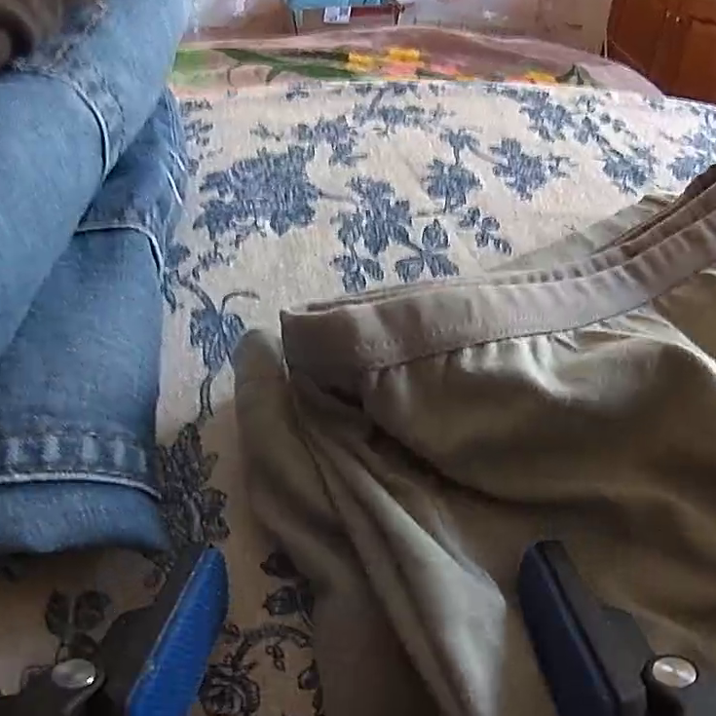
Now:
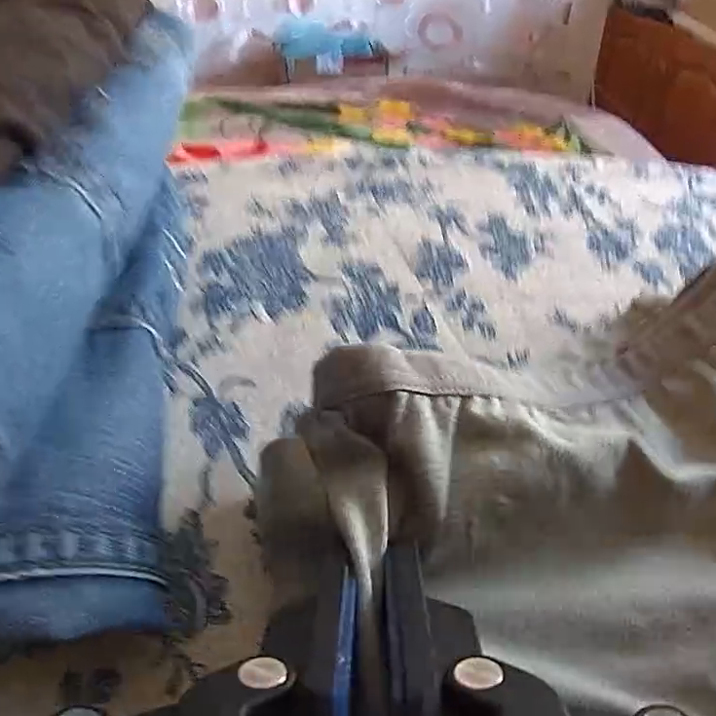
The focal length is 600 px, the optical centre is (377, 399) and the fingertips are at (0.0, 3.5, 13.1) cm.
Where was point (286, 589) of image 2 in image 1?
[289, 503]
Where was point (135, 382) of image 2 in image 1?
[130, 283]
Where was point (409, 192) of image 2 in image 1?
[420, 116]
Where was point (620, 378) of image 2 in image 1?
[632, 286]
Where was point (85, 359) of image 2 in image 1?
[77, 260]
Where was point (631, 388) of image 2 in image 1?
[644, 295]
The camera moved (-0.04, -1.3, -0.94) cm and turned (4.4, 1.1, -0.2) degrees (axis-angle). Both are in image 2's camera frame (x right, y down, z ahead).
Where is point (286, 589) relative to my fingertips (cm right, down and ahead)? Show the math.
Same point in image 1: (289, 503)
Lens distortion: too large to triangulate
Estimated depth ≈ 13.7 cm
Right of the camera ≈ -2.2 cm
Down from the camera ≈ 4.5 cm
Offset = (right, down, depth) - fingertips = (-2.2, 4.5, 13.7) - (0.0, 3.5, 13.1) = (-2.2, 1.0, 0.6) cm
Between the fingers? maybe
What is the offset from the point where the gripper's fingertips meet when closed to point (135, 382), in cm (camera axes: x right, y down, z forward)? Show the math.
Same point in image 1: (130, 283)
Lens distortion: too large to triangulate
Estimated depth ≈ 14.3 cm
Right of the camera ≈ -6.1 cm
Down from the camera ≈ -0.4 cm
Offset = (right, down, depth) - fingertips = (-6.1, -0.4, 14.3) - (0.0, 3.5, 13.1) = (-6.1, -3.9, 1.2) cm
Between the fingers? no
